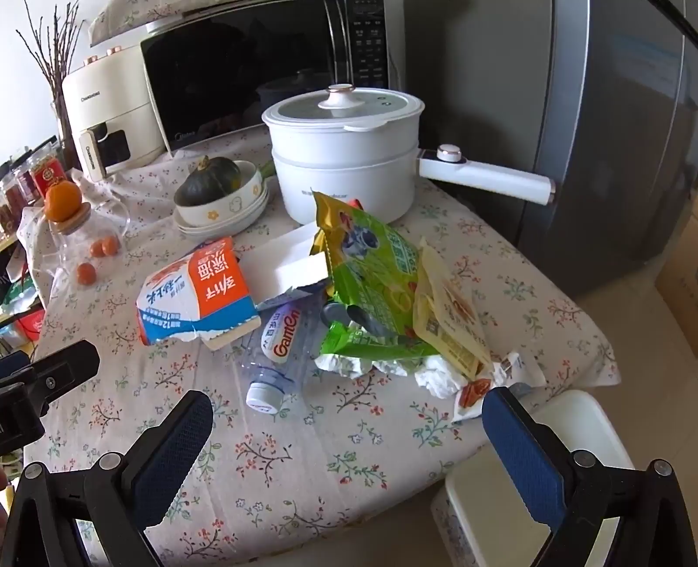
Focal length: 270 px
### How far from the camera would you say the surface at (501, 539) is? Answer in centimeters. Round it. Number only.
22

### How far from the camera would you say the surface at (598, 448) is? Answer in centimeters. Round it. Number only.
28

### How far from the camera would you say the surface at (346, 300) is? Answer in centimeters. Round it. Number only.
21

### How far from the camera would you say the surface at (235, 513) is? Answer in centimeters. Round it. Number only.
22

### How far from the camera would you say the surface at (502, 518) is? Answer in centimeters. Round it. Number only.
24

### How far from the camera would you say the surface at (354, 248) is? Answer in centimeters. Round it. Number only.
25

